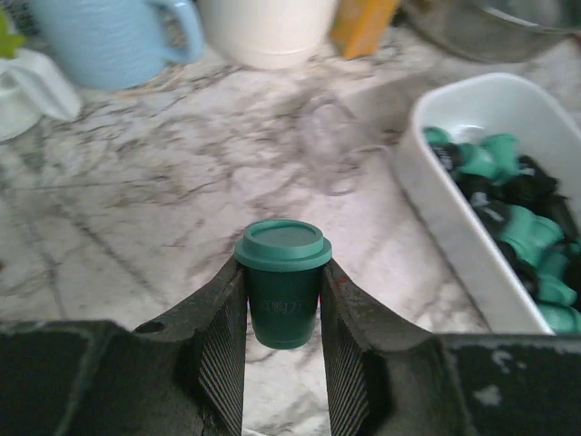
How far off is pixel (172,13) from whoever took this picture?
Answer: 27.3 centimetres.
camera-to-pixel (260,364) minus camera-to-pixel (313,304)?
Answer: 12.0 centimetres.
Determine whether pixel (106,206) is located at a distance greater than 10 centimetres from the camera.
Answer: Yes.
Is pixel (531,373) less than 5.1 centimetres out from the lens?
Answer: Yes.
